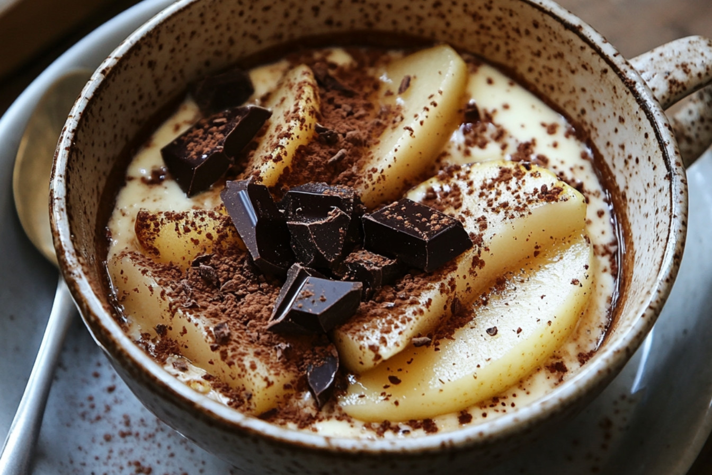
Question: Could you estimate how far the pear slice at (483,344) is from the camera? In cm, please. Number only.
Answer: 18.1

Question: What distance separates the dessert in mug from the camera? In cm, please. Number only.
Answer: 18.9

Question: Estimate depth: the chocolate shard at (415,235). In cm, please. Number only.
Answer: 18.2

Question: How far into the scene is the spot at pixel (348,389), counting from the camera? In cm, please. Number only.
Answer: 17.7

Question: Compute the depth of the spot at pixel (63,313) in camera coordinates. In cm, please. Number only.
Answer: 20.6

